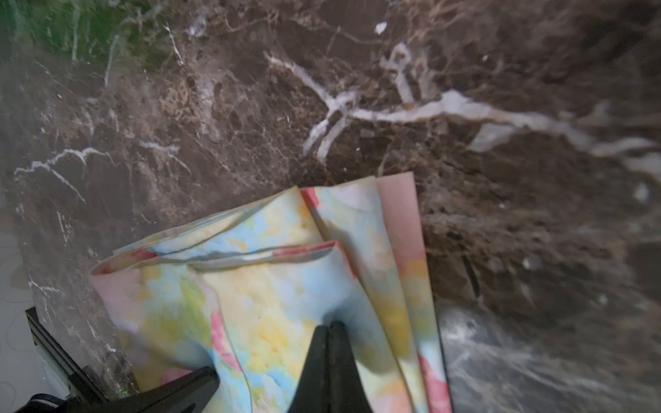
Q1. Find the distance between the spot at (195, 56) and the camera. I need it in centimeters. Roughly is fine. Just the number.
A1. 13

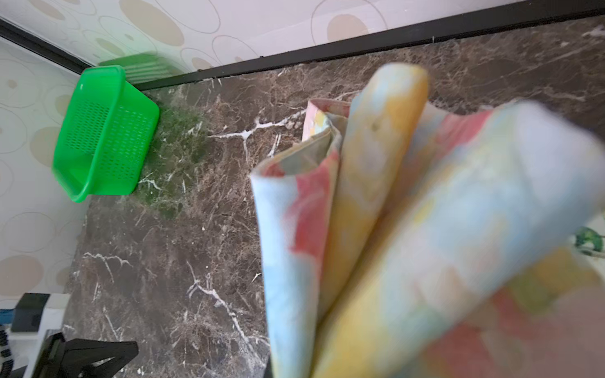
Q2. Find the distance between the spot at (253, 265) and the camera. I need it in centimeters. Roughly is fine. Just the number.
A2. 34

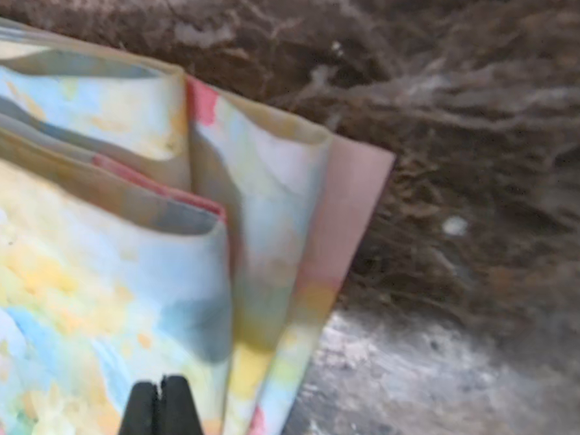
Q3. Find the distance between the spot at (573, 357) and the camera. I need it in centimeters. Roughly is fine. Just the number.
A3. 11

